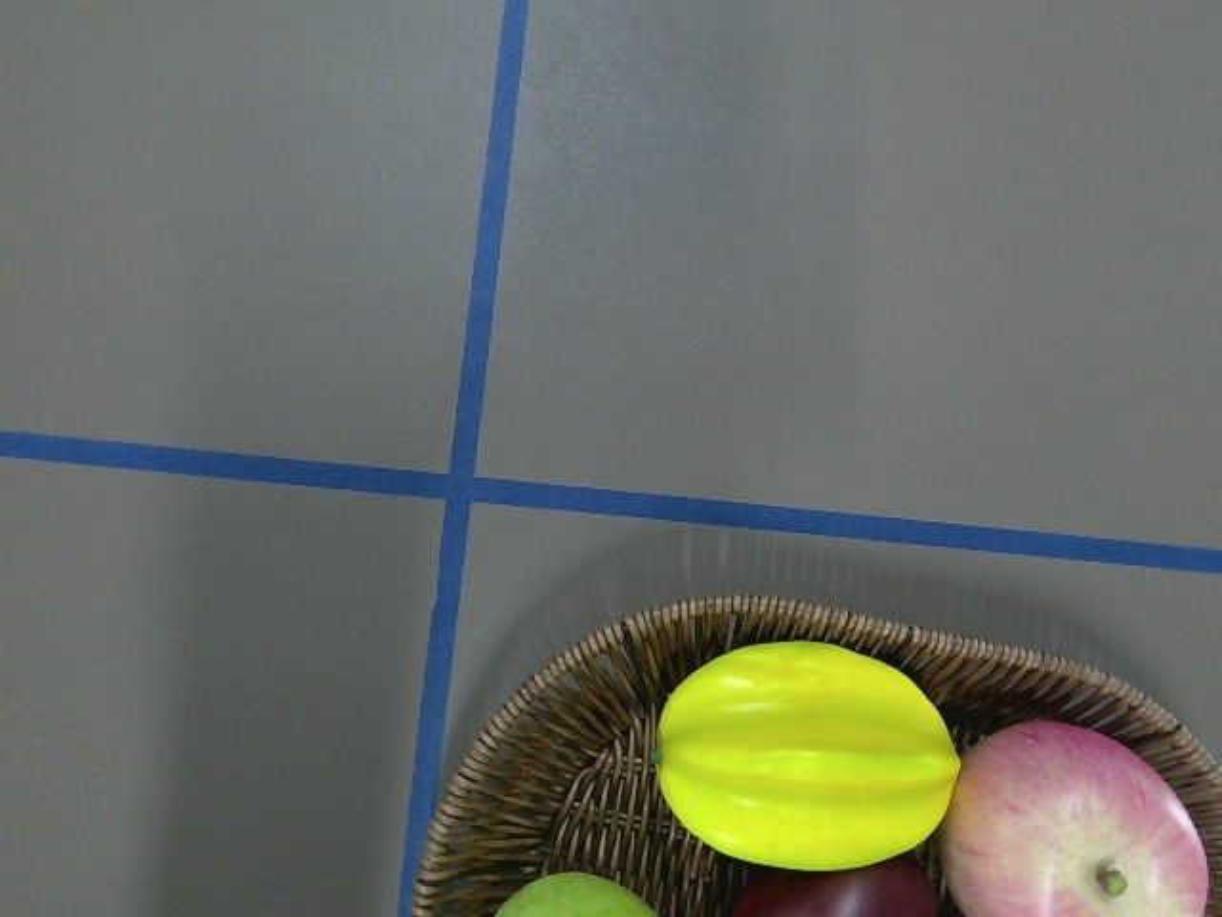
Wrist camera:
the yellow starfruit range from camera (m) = 0.286
